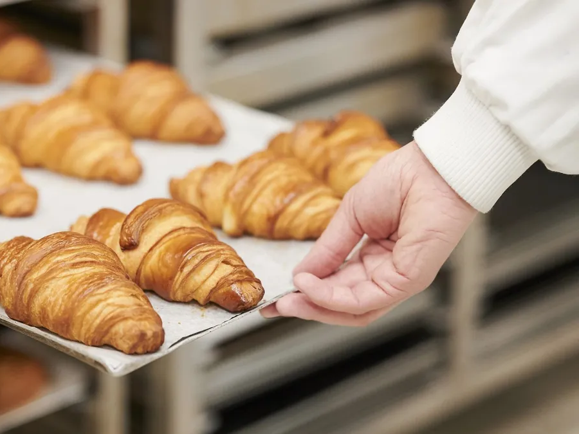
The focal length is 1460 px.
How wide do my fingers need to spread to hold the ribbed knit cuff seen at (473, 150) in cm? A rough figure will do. Best guess: 7cm.
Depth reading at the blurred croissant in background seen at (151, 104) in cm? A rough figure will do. Depth: 118cm.
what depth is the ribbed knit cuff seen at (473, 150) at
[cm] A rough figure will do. Approximately 96cm.
